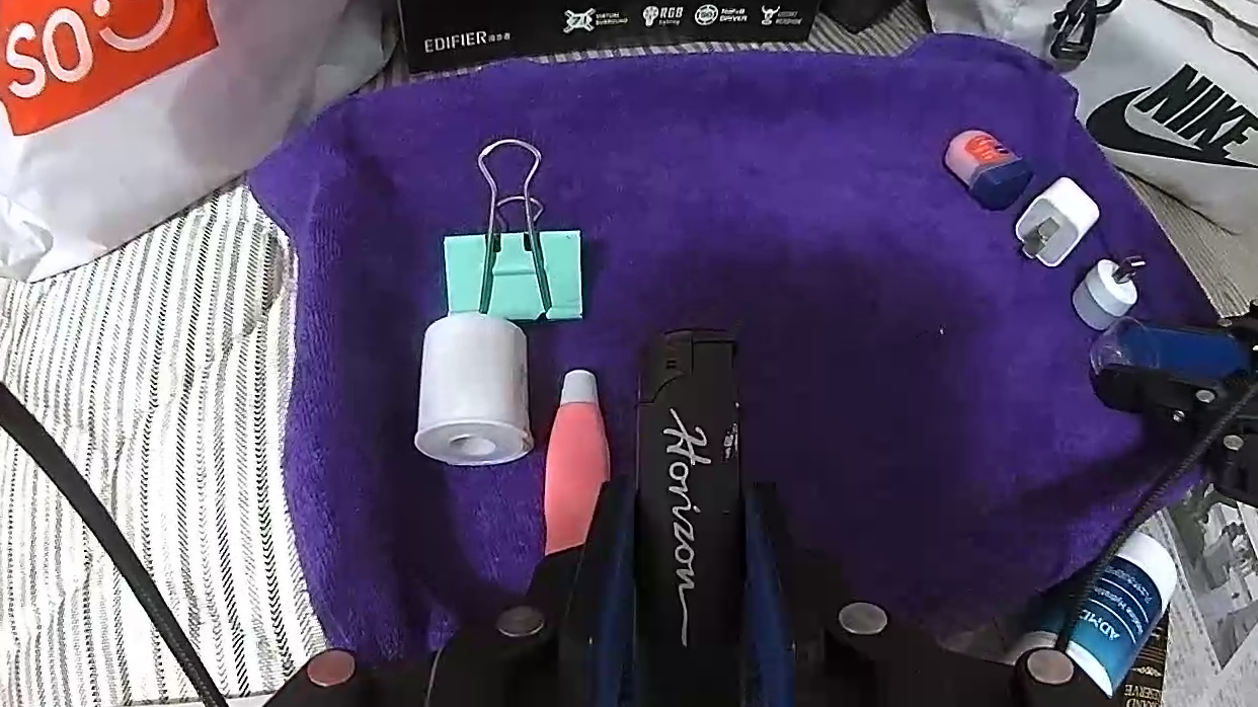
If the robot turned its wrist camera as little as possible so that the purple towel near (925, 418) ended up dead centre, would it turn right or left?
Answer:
Right
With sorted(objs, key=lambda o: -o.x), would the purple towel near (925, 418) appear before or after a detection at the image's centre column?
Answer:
Before
